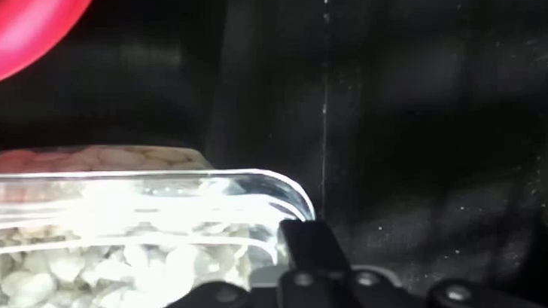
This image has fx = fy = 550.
> Which lies at the greater depth: the spot at pixel <172, 279> or the spot at pixel <412, 299>?
spot at pixel <172, 279>
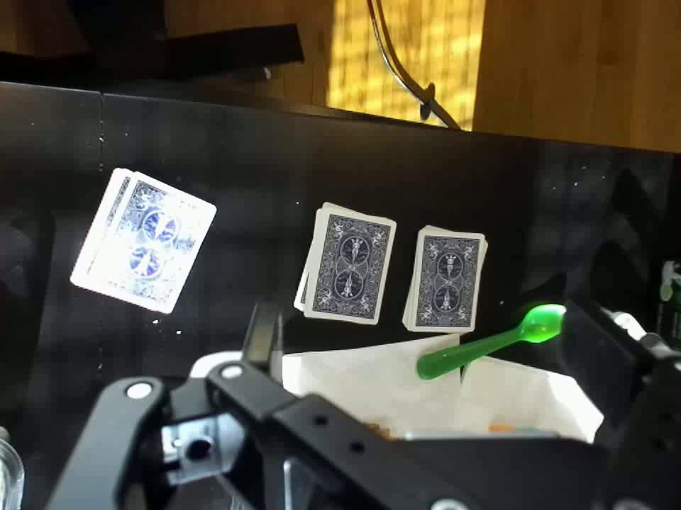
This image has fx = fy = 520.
> Which lies at the greater depth: the spot at pixel <218, 373> or the spot at pixel <679, 41>?
spot at pixel <679, 41>
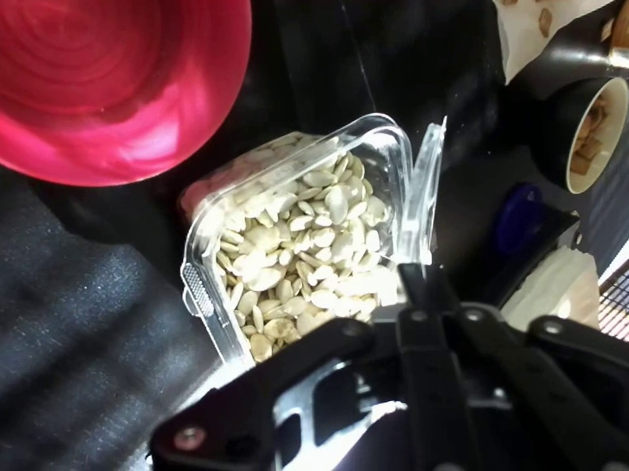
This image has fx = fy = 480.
> Which lies at the greater depth: the spot at pixel <171, 409> or the spot at pixel <35, 414>?
spot at pixel <171, 409>
